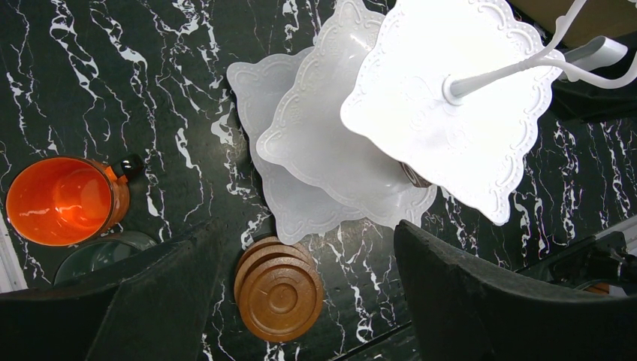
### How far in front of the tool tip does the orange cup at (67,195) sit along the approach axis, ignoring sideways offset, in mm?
142 millimetres

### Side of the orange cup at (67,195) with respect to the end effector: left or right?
left

